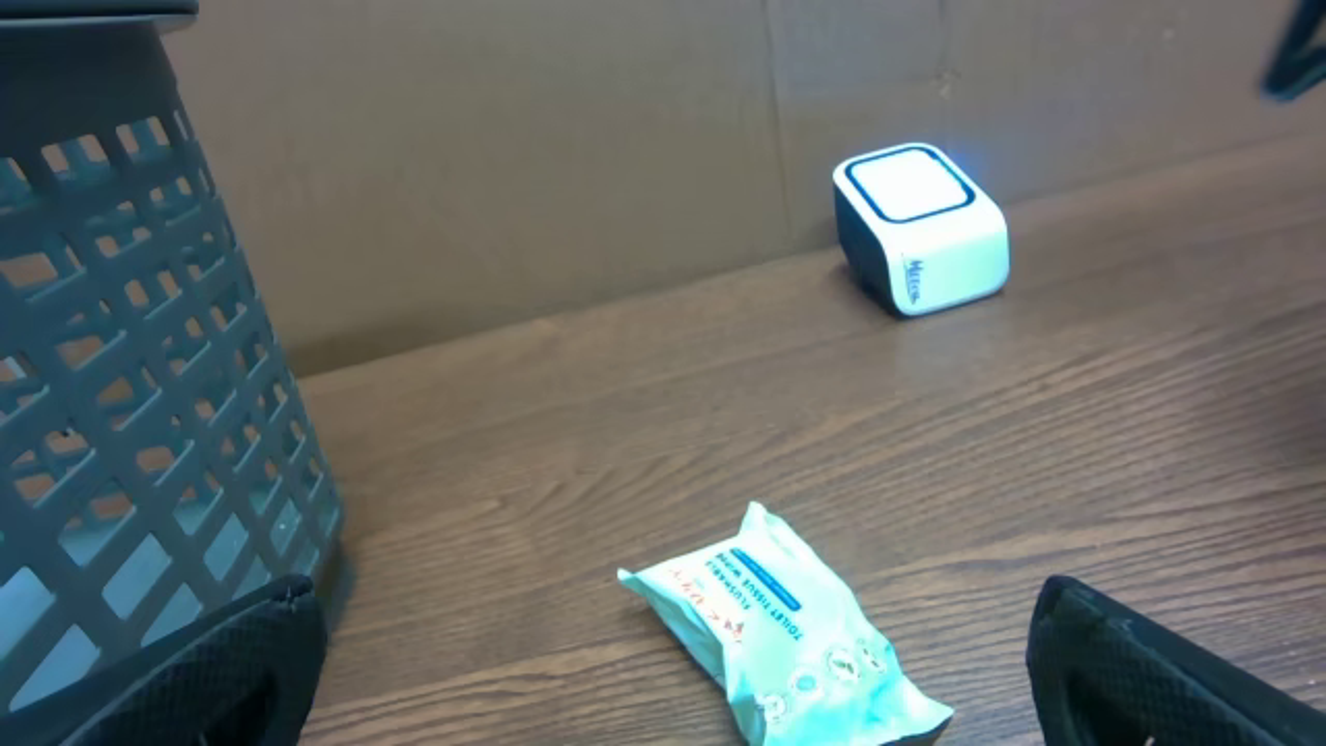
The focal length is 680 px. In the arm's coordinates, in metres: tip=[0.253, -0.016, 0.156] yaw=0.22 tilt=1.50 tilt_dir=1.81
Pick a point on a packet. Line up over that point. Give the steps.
Packet: pixel (753, 601)
Spot straight below the gripper: below the picture
Offset right in the picture ≈ 0.009 m
Offset up in the picture ≈ 0.117 m
Picture right, in the arm's axes = (cos(yaw), sin(yaw)) = (cos(0.22), sin(0.22)) = (0.976, 0.218)
Picture up, in the arm's axes = (-sin(yaw), cos(yaw)) = (-0.218, 0.976)
Move = offset right * picture right + offset up * picture up = 0.009 * (0.976, 0.218) + 0.117 * (-0.218, 0.976) = (-0.017, 0.116) m
Target = tip + move = (0.253, -0.016) + (-0.017, 0.116) = (0.236, 0.100) m
Distance to move = sqrt((-0.017)^2 + 0.116^2) = 0.117 m
Lined up to begin with (within 0.02 m)? 0.117 >= 0.02, so no
